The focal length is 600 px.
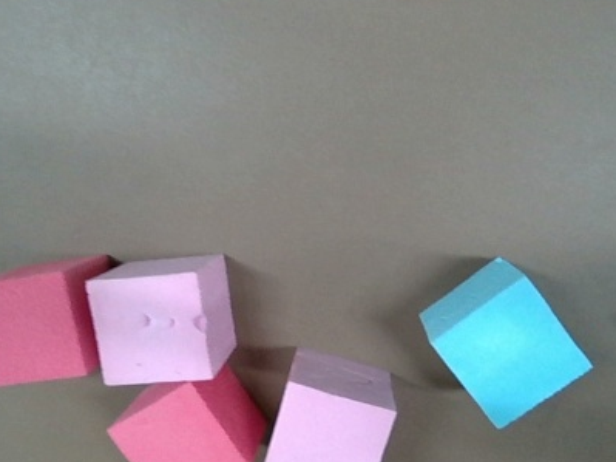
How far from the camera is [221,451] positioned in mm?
324

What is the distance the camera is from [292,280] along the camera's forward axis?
369mm

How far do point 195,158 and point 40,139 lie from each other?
98 mm

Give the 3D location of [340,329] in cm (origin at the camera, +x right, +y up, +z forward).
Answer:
(2.0, -6.2, 37.0)

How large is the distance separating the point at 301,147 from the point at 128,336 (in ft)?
0.479

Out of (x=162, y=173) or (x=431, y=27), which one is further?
(x=162, y=173)

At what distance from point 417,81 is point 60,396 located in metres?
0.304

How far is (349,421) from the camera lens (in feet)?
1.021

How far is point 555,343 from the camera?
11.81 inches

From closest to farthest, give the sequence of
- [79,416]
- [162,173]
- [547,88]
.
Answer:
[547,88] < [162,173] < [79,416]

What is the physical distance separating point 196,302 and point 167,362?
0.038 meters

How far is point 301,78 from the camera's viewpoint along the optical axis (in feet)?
1.162

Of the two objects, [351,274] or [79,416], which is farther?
[79,416]

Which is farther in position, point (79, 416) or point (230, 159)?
point (79, 416)

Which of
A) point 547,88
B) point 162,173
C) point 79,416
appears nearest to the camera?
point 547,88

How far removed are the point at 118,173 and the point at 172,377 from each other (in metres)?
0.132

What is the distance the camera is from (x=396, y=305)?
0.365m

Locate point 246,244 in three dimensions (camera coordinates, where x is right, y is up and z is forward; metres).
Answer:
(-0.038, -0.009, 0.369)

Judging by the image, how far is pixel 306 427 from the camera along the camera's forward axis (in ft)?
1.028

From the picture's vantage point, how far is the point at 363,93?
1.155ft

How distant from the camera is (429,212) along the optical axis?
356 mm

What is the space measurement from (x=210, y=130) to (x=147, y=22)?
0.071m

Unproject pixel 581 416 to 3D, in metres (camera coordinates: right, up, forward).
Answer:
(0.170, -0.115, 0.362)
